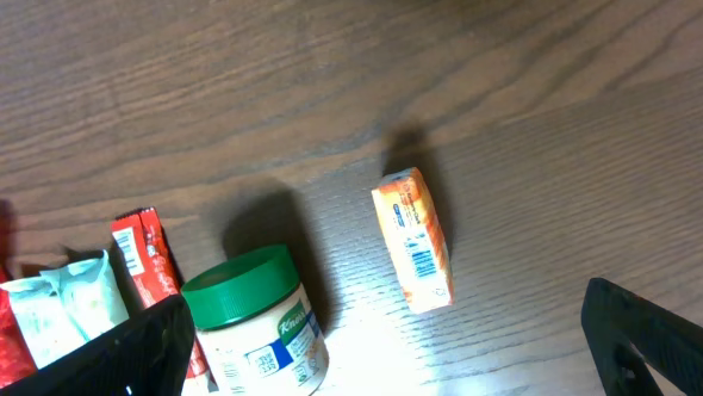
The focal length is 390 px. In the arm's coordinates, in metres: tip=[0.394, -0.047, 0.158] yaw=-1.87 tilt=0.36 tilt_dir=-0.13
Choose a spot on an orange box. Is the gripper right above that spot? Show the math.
Orange box: pixel (406, 212)
Going straight down, the gripper lands at: (391, 228)
Offset right in the image ≈ 0.007 m
Offset up in the image ≈ 0.010 m
Image right, in the arm's axes = (cos(yaw), sin(yaw)) = (cos(-1.87), sin(-1.87)) = (-0.295, -0.956)
Image up, in the arm's axes = (-sin(yaw), cos(yaw)) = (0.956, -0.295)
Move = offset right · image right + offset up · image up = 0.007 · (-0.295, -0.956) + 0.010 · (0.956, -0.295) = (0.007, -0.010) m
Goal = tip + move = (0.394, -0.047) + (0.007, -0.010) = (0.401, -0.057) m
Length of the move = √(0.007² + (-0.010)²) = 0.012 m
Lined up (within 0.02 m)? 0.012 < 0.02, so yes
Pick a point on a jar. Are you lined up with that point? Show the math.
Jar: pixel (257, 330)
Going straight down, the gripper lands at: (391, 228)
Offset right in the image ≈ -0.072 m
Offset up in the image ≈ -0.056 m
Image right, in the arm's axes = (cos(yaw), sin(yaw)) = (cos(-1.87), sin(-1.87)) = (-0.295, -0.956)
Image up, in the arm's axes = (-sin(yaw), cos(yaw)) = (0.956, -0.295)
Move = offset right · image right + offset up · image up = -0.072 · (-0.295, -0.956) + (-0.056) · (0.956, -0.295) = (-0.032, 0.085) m
Goal = tip + move = (0.394, -0.047) + (-0.032, 0.085) = (0.362, 0.038) m
Length of the move = √((-0.032)² + 0.085²) = 0.091 m
Lined up (within 0.02 m)? 0.091 ≥ 0.02, so no
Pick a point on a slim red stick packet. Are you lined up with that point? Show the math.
Slim red stick packet: pixel (136, 228)
Going straight down, the gripper lands at: (391, 228)
Offset right in the image ≈ -0.180 m
Offset up in the image ≈ -0.013 m
Image right, in the arm's axes = (cos(yaw), sin(yaw)) = (cos(-1.87), sin(-1.87)) = (-0.295, -0.956)
Image up, in the arm's axes = (-sin(yaw), cos(yaw)) = (0.956, -0.295)
Move = offset right · image right + offset up · image up = -0.180 · (-0.295, -0.956) + (-0.013) · (0.956, -0.295) = (0.041, 0.176) m
Goal = tip + move = (0.394, -0.047) + (0.041, 0.176) = (0.435, 0.129) m
Length of the move = √(0.041² + 0.176²) = 0.181 m
Lined up (within 0.02 m)? 0.181 ≥ 0.02, so no
